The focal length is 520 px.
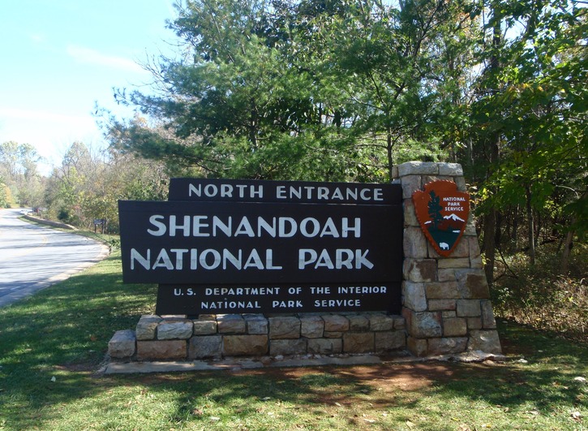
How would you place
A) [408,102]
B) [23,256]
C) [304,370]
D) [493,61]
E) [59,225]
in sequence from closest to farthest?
[304,370], [408,102], [493,61], [23,256], [59,225]

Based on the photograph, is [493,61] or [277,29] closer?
[493,61]

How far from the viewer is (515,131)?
7930mm

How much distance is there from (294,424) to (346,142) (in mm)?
5406

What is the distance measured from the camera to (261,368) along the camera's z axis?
5812mm

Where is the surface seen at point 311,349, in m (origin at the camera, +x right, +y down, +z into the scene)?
(0.21, 1.63, 6.34)

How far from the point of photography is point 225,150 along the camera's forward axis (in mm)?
9398

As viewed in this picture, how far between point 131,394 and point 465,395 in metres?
3.11

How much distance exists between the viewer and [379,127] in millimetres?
8578

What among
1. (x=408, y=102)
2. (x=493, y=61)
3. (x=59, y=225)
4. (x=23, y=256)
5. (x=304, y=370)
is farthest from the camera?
(x=59, y=225)

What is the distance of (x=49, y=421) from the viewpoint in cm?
415

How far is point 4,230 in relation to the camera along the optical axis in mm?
44875

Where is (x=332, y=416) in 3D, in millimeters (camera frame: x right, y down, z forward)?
(319, 1682, 4355)

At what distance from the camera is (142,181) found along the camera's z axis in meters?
22.5

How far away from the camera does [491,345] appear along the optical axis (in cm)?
644

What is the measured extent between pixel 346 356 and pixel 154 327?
7.58ft

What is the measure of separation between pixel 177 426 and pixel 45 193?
68.7 metres

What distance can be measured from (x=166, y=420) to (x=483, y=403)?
9.12 feet

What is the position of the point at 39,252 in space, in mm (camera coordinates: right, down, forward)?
(-12302, 1763, 25156)

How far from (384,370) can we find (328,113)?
5996mm

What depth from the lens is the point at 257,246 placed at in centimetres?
641
